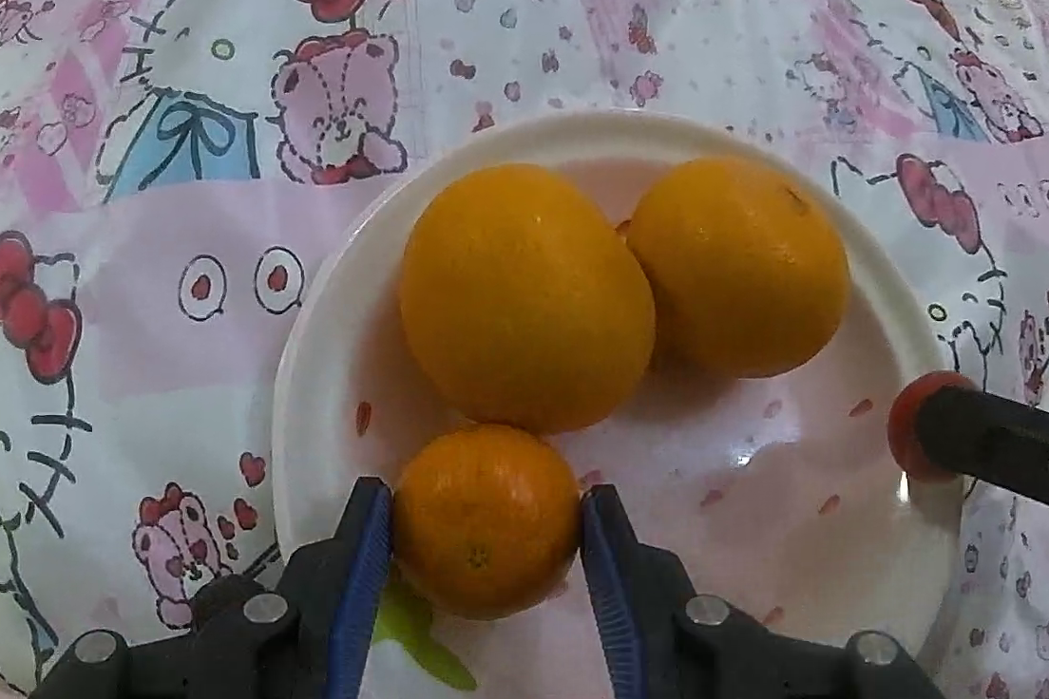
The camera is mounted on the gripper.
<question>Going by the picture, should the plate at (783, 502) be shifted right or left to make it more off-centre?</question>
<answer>Right</answer>
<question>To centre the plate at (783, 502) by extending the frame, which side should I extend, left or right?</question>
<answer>Right</answer>
